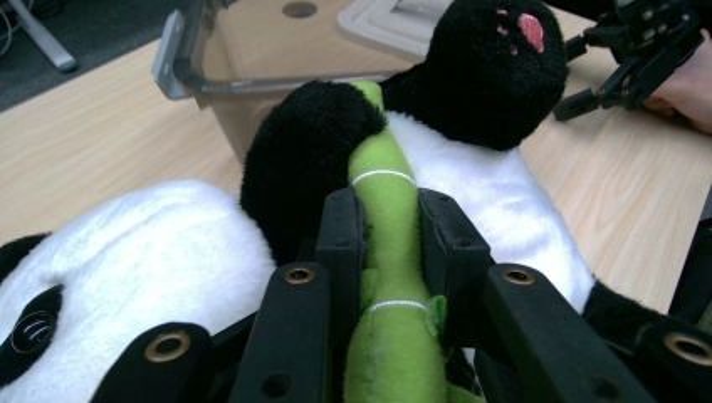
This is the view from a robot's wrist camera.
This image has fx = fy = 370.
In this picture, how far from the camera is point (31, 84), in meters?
roughly 1.373 meters

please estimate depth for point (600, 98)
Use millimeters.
roughly 347 millimeters

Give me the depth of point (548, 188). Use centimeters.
roughly 33.8 centimeters

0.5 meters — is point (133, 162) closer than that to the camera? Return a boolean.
true

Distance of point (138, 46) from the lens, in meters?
roughly 1.536 meters

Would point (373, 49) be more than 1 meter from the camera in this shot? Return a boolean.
false

